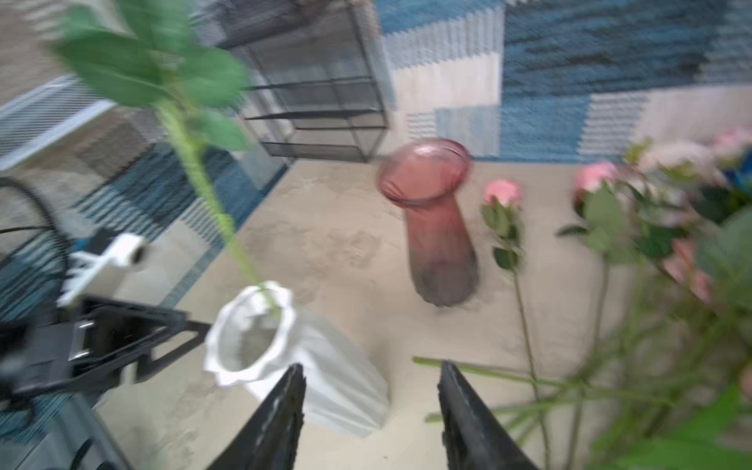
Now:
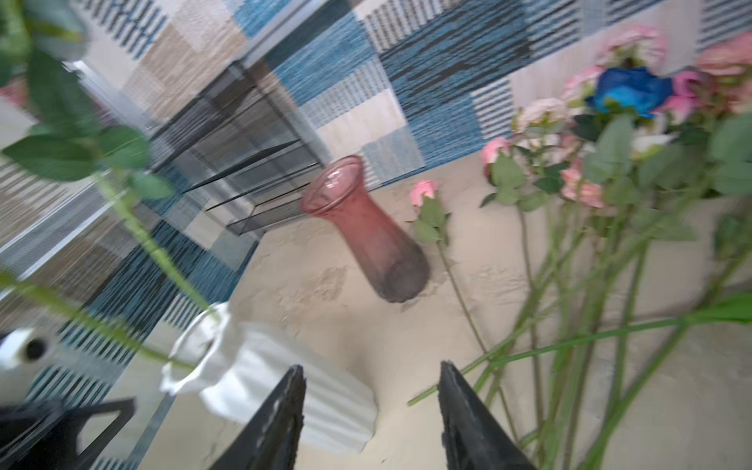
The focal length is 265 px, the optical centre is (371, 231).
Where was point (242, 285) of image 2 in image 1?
[265, 209]
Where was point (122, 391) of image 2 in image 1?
[133, 276]
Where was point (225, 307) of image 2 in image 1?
[287, 298]
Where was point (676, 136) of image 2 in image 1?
out of view
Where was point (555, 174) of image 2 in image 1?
[661, 239]
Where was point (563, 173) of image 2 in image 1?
[675, 243]
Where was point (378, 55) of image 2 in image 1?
[505, 7]
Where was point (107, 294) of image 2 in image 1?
[130, 177]
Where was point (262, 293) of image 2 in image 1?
[285, 228]
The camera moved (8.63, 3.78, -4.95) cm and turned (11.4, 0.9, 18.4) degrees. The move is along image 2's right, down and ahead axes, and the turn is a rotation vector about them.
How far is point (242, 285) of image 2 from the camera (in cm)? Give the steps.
In image 1: (265, 209)
Lens distortion: small
Without the rotation = (265, 209) rotated by (-11.4, -0.9, -18.4) degrees = (265, 297)
Parallax in x = 265 - 242 = 23 px
Pixels from centre = 265 - 371 = -106 px
Depth = (focal length * move right - pixels from centre * move ahead) / parallax = (265 * 8.63 - (-106) * (-4.95)) / 23 = (2286.95 - 524.7) / 23 = 1762.25 / 23 = 76.6 cm
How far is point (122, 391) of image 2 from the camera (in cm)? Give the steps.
In image 1: (133, 276)
Lens distortion: small, but non-square pixels can throw off triangulation
Estimated depth ≈ 59.3 cm
